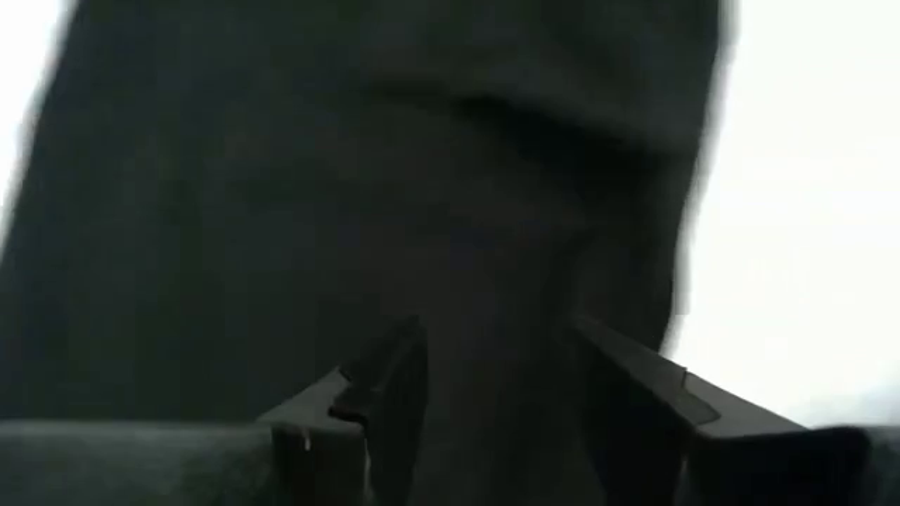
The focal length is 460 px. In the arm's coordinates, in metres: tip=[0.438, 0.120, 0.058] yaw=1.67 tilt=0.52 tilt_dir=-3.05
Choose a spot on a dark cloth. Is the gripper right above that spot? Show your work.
Dark cloth: at (332, 167)
Spot straight below the gripper: (480, 332)
Gap right in the picture ≈ -0.056 m
Gap up in the picture ≈ 0.062 m
Picture right, in the arm's axes = (cos(yaw), sin(yaw)) = (cos(1.67), sin(1.67)) = (-0.099, 0.995)
Picture up, in the arm's axes = (-sin(yaw), cos(yaw)) = (-0.995, -0.099)
Move = gap right · picture right + gap up · picture up = -0.056 · (-0.099, 0.995) + 0.062 · (-0.995, -0.099) = (-0.056, -0.062) m
Goal = tip + move = (0.438, 0.120) + (-0.056, -0.062) = (0.382, 0.058) m
Length of the move = √((-0.056)² + (-0.062)²) = 0.084 m
Lined up (within 0.02 m)? 0.084 ≥ 0.02, so no
